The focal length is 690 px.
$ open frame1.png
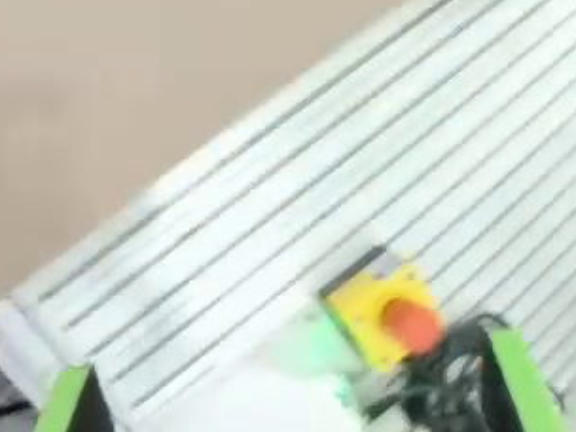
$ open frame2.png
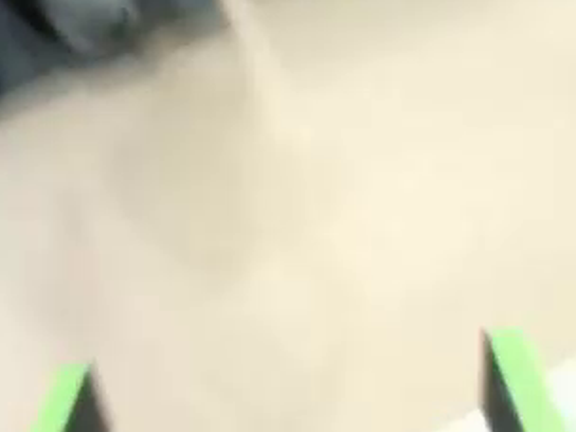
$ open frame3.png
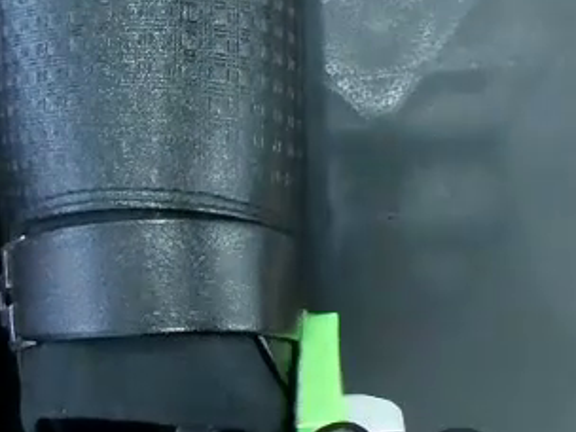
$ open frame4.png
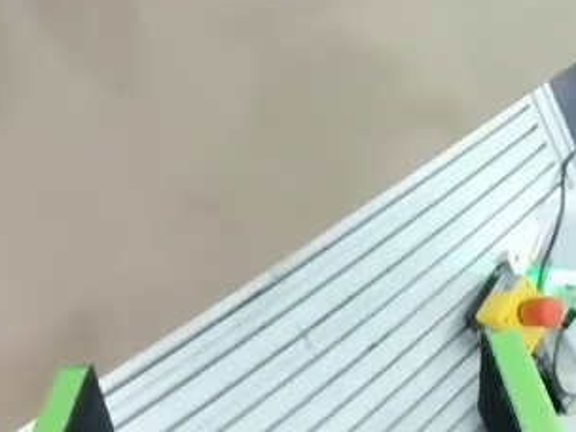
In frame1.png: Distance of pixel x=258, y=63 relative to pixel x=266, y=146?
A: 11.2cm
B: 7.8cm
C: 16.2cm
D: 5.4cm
C
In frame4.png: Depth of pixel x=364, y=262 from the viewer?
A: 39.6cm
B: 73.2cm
B
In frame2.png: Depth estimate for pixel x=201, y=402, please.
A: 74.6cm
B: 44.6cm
B
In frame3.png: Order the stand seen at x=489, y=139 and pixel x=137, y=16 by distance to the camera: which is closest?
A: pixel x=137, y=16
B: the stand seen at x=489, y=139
A
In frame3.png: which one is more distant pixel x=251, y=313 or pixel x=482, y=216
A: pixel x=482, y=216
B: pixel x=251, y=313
A
